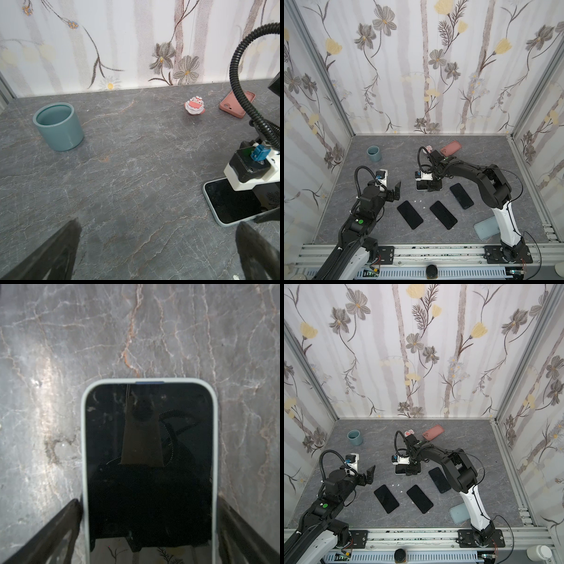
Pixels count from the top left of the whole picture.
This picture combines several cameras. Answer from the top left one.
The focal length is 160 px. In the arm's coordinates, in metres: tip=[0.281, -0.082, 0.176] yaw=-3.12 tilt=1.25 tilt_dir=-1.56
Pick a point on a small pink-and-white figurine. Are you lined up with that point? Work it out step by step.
Small pink-and-white figurine: at (194, 105)
Spot straight below the gripper: (150, 272)
Offset right in the image ~ 0.111 m
Offset up in the image ~ 0.330 m
Image right, in the arm's axes = (cos(yaw), sin(yaw)) = (cos(-3.12), sin(-3.12)) = (-1.000, -0.022)
Image up, in the arm's axes = (-sin(yaw), cos(yaw)) = (0.022, -1.000)
Move = offset right * image right + offset up * image up = 0.111 * (-1.000, -0.022) + 0.330 * (0.022, -1.000) = (-0.104, -0.332) m
Goal = tip + move = (0.281, -0.082) + (-0.104, -0.332) = (0.177, -0.414) m
Distance to move = sqrt((-0.104)**2 + (-0.332)**2) = 0.348 m
Lined up (within 0.02 m)? 0.348 >= 0.02, so no
